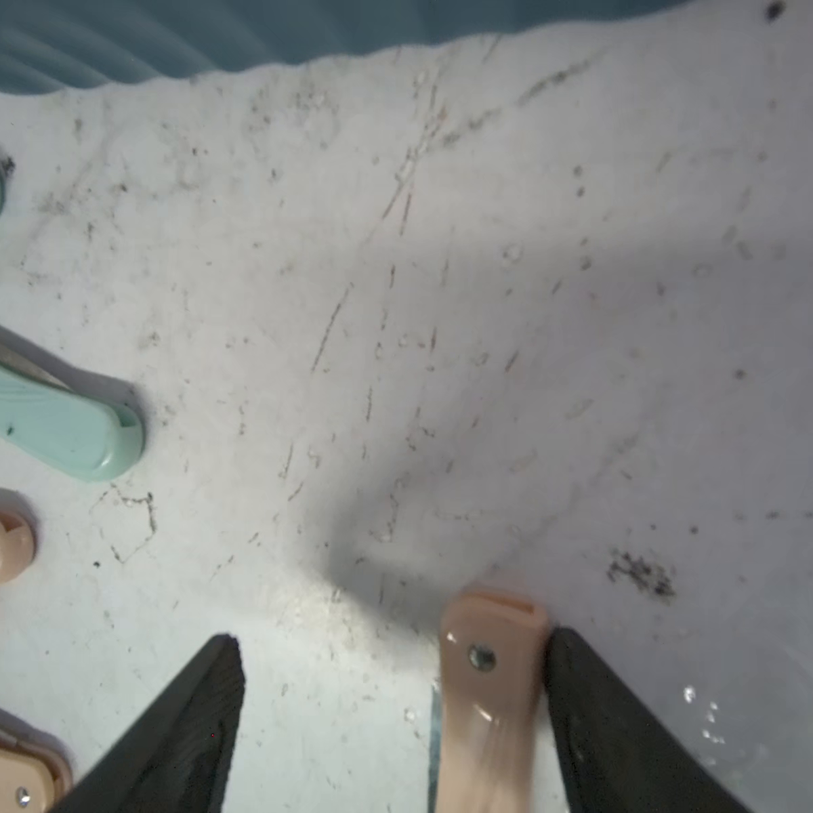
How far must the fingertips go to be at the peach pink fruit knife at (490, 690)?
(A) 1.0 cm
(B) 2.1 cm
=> (B) 2.1 cm
